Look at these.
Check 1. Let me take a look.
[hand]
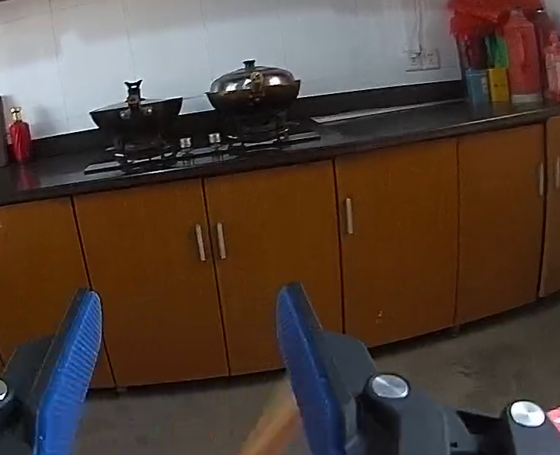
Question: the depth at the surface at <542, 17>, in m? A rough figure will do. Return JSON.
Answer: {"value_m": 1.6}

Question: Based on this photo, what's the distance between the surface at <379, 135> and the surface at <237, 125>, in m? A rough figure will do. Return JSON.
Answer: {"value_m": 0.5}

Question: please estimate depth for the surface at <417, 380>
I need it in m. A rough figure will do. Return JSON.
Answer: {"value_m": 1.5}

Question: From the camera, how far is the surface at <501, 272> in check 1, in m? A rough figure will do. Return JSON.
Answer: {"value_m": 1.6}

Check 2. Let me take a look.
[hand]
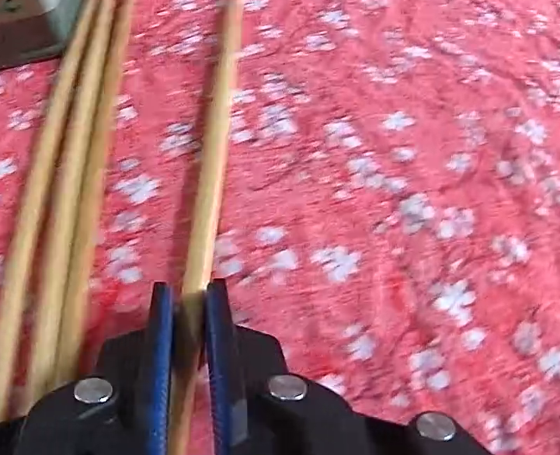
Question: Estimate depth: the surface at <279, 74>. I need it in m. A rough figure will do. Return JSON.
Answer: {"value_m": 0.2}

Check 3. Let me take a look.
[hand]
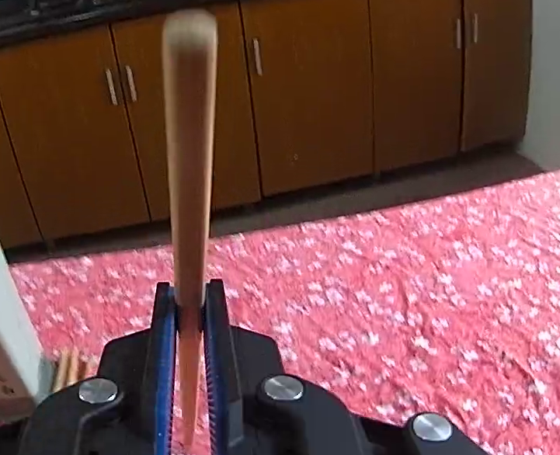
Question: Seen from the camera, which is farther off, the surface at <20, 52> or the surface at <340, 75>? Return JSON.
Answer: {"value": "surface at <340, 75>"}

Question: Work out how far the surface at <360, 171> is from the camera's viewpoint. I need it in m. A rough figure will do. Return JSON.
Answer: {"value_m": 1.7}

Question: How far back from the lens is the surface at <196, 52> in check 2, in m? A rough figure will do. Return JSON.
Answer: {"value_m": 0.2}

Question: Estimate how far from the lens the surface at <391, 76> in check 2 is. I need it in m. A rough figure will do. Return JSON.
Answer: {"value_m": 0.2}

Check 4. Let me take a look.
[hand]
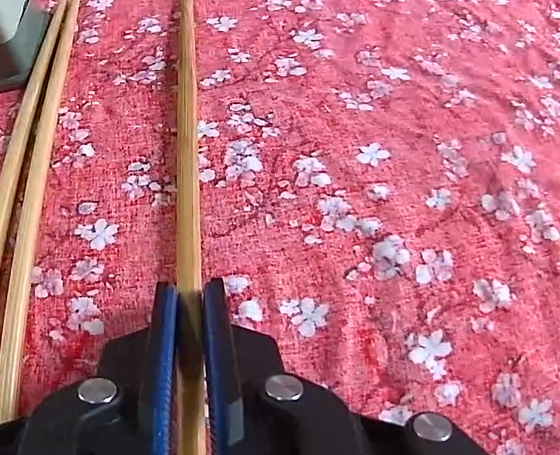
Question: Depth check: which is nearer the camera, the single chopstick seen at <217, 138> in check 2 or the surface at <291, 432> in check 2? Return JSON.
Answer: {"value": "surface at <291, 432> in check 2"}

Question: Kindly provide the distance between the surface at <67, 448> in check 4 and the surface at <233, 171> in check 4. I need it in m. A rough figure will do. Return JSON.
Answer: {"value_m": 0.1}

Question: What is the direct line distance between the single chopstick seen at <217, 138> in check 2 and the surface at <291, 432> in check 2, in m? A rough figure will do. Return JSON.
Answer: {"value_m": 0.1}

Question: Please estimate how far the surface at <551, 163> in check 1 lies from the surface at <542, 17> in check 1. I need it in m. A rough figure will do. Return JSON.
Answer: {"value_m": 0.6}

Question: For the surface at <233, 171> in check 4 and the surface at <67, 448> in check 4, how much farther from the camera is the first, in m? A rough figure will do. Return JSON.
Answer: {"value_m": 0.1}

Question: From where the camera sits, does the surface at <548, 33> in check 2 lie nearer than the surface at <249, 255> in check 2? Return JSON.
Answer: {"value": false}

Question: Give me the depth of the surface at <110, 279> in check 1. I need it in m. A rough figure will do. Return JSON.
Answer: {"value_m": 1.4}

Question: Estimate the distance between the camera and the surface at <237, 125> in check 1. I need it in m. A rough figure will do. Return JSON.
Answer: {"value_m": 1.6}

